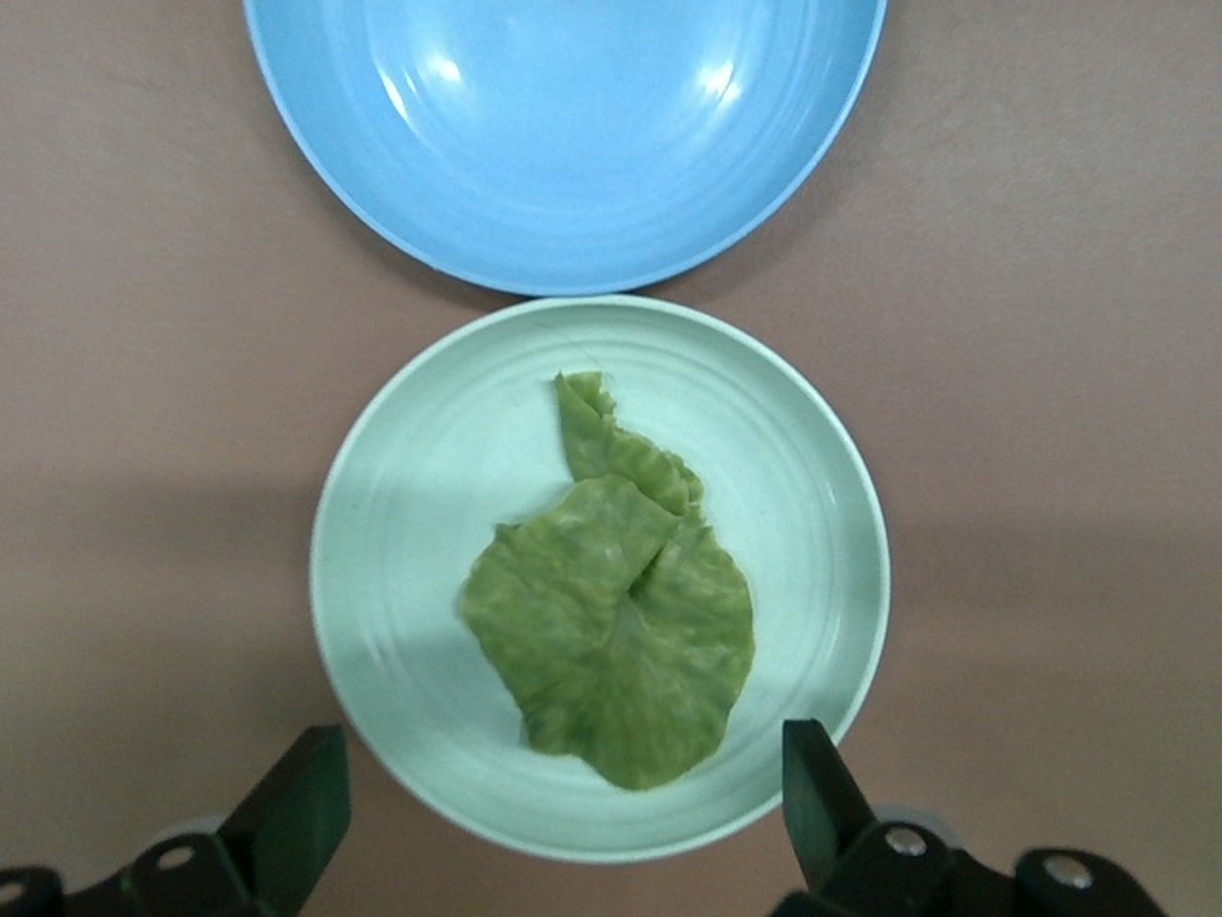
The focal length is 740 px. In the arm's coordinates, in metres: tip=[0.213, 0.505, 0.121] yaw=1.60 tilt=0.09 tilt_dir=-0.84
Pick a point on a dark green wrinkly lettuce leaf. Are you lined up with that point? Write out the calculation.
Dark green wrinkly lettuce leaf: pixel (615, 612)
Going straight down, the gripper lands at: (600, 590)
Offset right in the image: about 0.005 m
Offset up in the image: about -0.009 m
Image right, in the arm's axes = (cos(yaw), sin(yaw)) = (cos(1.60), sin(1.60)) = (-0.029, 1.000)
Image up, in the arm's axes = (-sin(yaw), cos(yaw)) = (-1.000, -0.029)
Move = offset right * image right + offset up * image up = 0.005 * (-0.029, 1.000) + (-0.009) * (-1.000, -0.029) = (0.009, 0.005) m
Target = tip + move = (0.213, 0.505) + (0.009, 0.005) = (0.222, 0.510) m
Distance to move = sqrt(0.009^2 + 0.005^2) = 0.010 m
Lined up (within 0.02 m)? 0.010 < 0.02, so yes
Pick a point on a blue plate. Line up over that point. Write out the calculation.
Blue plate: pixel (573, 134)
Going straight down, the gripper lands at: (600, 590)
Offset right in the image: about -0.008 m
Offset up in the image: about 0.152 m
Image right, in the arm's axes = (cos(yaw), sin(yaw)) = (cos(1.60), sin(1.60)) = (-0.029, 1.000)
Image up, in the arm's axes = (-sin(yaw), cos(yaw)) = (-1.000, -0.029)
Move = offset right * image right + offset up * image up = -0.008 * (-0.029, 1.000) + 0.152 * (-1.000, -0.029) = (-0.152, -0.012) m
Target = tip + move = (0.213, 0.505) + (-0.152, -0.012) = (0.061, 0.493) m
Distance to move = sqrt((-0.152)^2 + (-0.012)^2) = 0.152 m
Already lined up (within 0.02 m)? 0.152 >= 0.02, so no
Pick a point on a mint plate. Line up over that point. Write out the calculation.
Mint plate: pixel (382, 554)
Going straight down, the gripper lands at: (600, 590)
Offset right in the image: about -0.079 m
Offset up in the image: about 0.010 m
Image right, in the arm's axes = (cos(yaw), sin(yaw)) = (cos(1.60), sin(1.60)) = (-0.029, 1.000)
Image up, in the arm's axes = (-sin(yaw), cos(yaw)) = (-1.000, -0.029)
Move = offset right * image right + offset up * image up = -0.079 * (-0.029, 1.000) + 0.010 * (-1.000, -0.029) = (-0.008, -0.079) m
Target = tip + move = (0.213, 0.505) + (-0.008, -0.079) = (0.205, 0.426) m
Distance to move = sqrt((-0.008)^2 + (-0.079)^2) = 0.079 m
Already lined up (within 0.02 m)? 0.079 >= 0.02, so no
